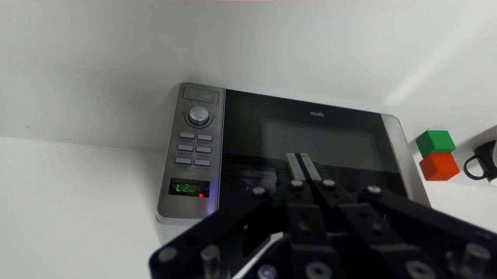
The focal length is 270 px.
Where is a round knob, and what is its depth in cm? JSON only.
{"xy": [199, 113], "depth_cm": 41.9}
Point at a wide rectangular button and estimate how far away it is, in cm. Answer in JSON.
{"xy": [204, 163], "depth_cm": 39.0}
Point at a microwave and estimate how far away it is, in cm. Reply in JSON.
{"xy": [238, 128], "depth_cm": 43.7}
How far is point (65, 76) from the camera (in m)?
0.469
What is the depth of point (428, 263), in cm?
7.2
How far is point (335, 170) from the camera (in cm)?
44.2
